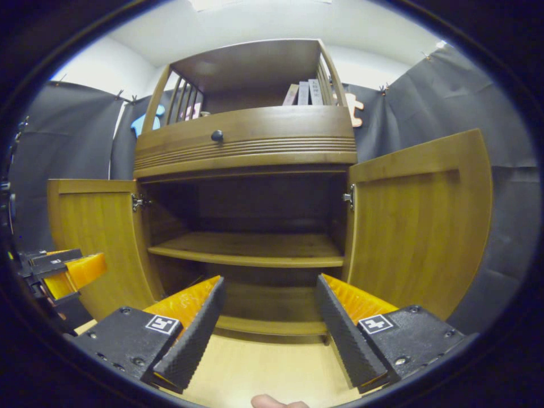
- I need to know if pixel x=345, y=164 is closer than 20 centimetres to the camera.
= no
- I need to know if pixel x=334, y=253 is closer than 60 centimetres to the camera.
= yes
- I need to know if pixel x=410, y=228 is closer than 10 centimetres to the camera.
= no
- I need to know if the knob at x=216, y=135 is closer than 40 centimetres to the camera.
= yes
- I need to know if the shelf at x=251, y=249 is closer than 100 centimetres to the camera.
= yes
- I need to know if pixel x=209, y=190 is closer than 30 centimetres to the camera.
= no
